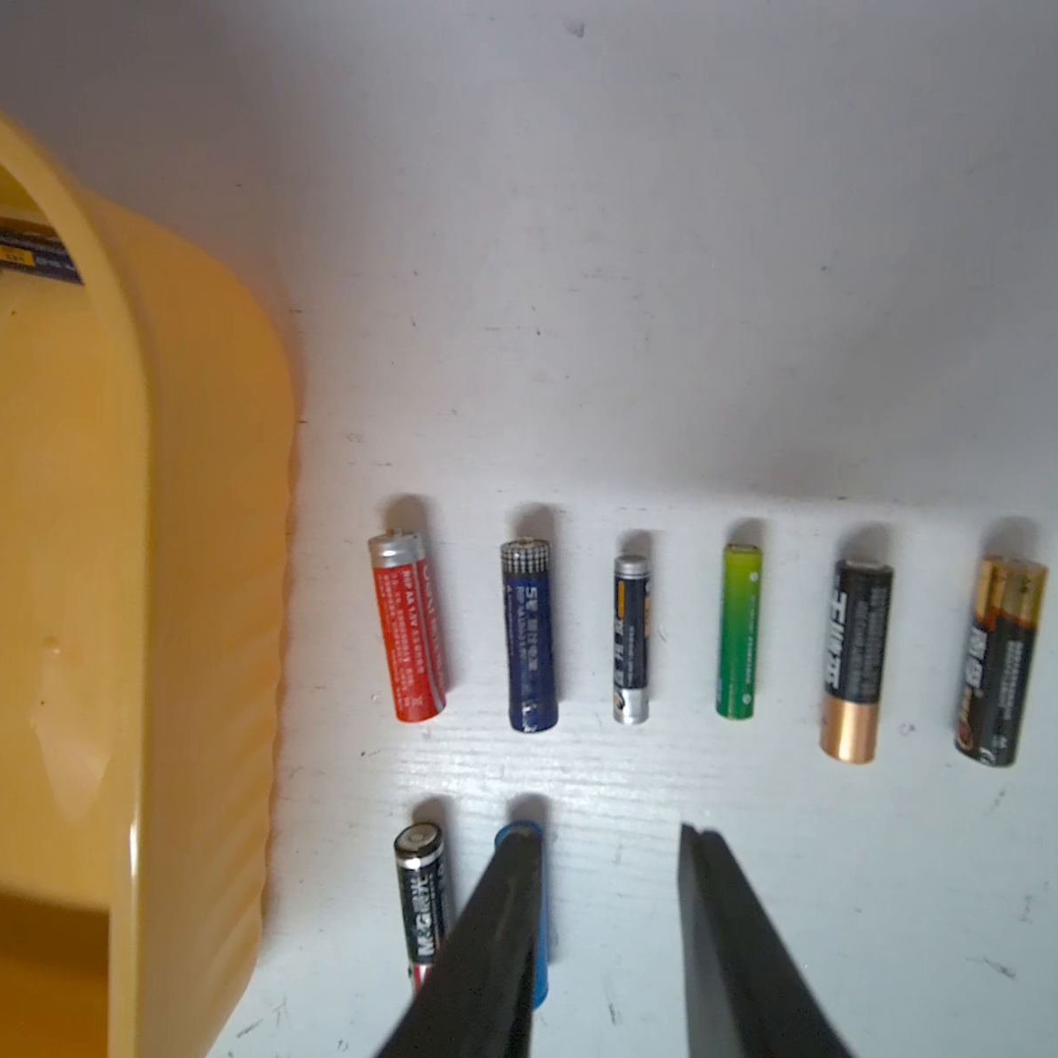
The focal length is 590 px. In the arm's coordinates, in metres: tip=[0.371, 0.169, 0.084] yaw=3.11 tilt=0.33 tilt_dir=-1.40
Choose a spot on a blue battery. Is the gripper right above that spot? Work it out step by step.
Blue battery: at (534, 711)
Where the gripper would land: (620, 696)
Error right in the image: about -0.022 m
Error up in the image: about -0.004 m
Image right, in the arm's axes = (cos(yaw), sin(yaw)) = (cos(3.11), sin(3.11)) = (-1.000, 0.032)
Image up, in the arm's axes = (-sin(yaw), cos(yaw)) = (-0.032, -1.000)
Move = error right * image right + error up * image up = -0.022 * (-1.000, 0.032) + (-0.004) * (-0.032, -1.000) = (0.022, 0.003) m
Goal = tip + move = (0.371, 0.169) + (0.022, 0.003) = (0.393, 0.172) m
Distance to move = sqrt(0.022^2 + 0.003^2) = 0.022 m
Lined up (within 0.02 m)? 0.022 >= 0.02, so no
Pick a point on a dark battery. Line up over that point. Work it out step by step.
Dark battery: at (1010, 582)
Where the gripper would land: (620, 696)
Error right in the image: about 0.095 m
Error up in the image: about 0.031 m
Image right, in the arm's axes = (cos(yaw), sin(yaw)) = (cos(3.11), sin(3.11)) = (-1.000, 0.032)
Image up, in the arm's axes = (-sin(yaw), cos(yaw)) = (-0.032, -1.000)
Move = error right * image right + error up * image up = 0.095 * (-1.000, 0.032) + 0.031 * (-0.032, -1.000) = (-0.096, -0.028) m
Goal = tip + move = (0.371, 0.169) + (-0.096, -0.028) = (0.275, 0.141) m
Distance to move = sqrt((-0.096)^2 + (-0.028)^2) = 0.100 m
Lined up to begin with (within 0.02 m)? 0.100 >= 0.02, so no
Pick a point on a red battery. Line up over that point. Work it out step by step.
Red battery: at (399, 553)
Where the gripper would land: (620, 696)
Error right in the image: about -0.057 m
Error up in the image: about 0.035 m
Image right, in the arm's axes = (cos(yaw), sin(yaw)) = (cos(3.11), sin(3.11)) = (-1.000, 0.032)
Image up, in the arm's axes = (-sin(yaw), cos(yaw)) = (-0.032, -1.000)
Move = error right * image right + error up * image up = -0.057 * (-1.000, 0.032) + 0.035 * (-0.032, -1.000) = (0.056, -0.037) m
Goal = tip + move = (0.371, 0.169) + (0.056, -0.037) = (0.427, 0.132) m
Distance to move = sqrt(0.056^2 + (-0.037)^2) = 0.067 m
Lined up to begin with (within 0.02 m)? 0.067 >= 0.02, so no
